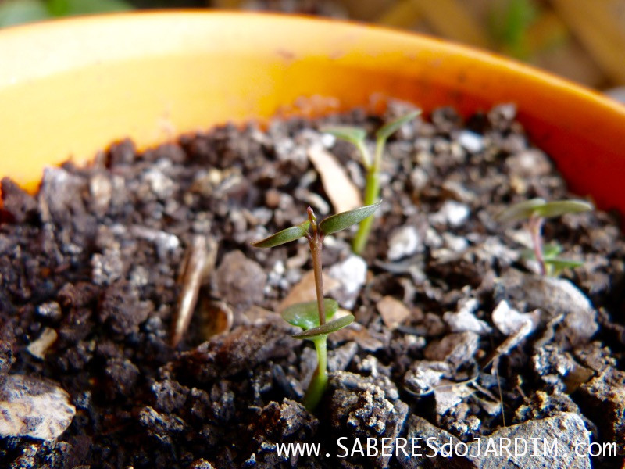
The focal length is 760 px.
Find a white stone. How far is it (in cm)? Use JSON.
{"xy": [348, 280], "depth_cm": 13.7}
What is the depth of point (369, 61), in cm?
16.4
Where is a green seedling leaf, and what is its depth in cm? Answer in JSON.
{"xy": [347, 218], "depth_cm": 10.2}
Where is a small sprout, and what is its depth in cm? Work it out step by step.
Pixel: (322, 305)
Endpoints: (311, 209), (312, 409)
Size in pixels = sqrt((312 - 311)^2 + (409 - 209)^2) = 200 px
Real size ≈ 2.8 cm
Depth = focal length * real size / size in pixels = 760 * 2.8 / 200 = 10.6 cm
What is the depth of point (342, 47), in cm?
16.3
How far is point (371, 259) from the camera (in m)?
0.143
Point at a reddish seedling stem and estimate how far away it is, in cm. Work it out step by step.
Pixel: (316, 262)
Endpoints: (312, 209), (323, 324)
Size in pixels = sqrt((323 - 312)^2 + (324 - 209)^2) = 116 px
Real size ≈ 1.6 cm
Depth = focal length * real size / size in pixels = 760 * 1.6 / 116 = 10.5 cm
